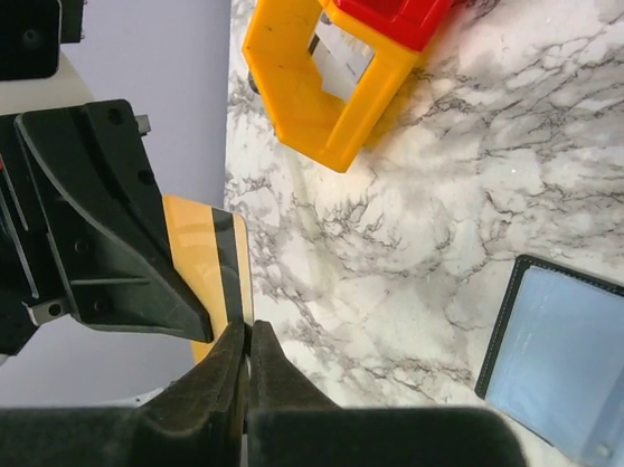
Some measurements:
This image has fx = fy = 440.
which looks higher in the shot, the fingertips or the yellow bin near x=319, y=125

The yellow bin near x=319, y=125.

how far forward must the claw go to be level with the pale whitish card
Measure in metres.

0.336 meters.

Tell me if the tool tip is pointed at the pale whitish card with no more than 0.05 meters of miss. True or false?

False.

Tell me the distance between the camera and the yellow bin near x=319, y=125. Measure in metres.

0.412 meters.

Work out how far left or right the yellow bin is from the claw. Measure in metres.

Right: 0.055 meters.

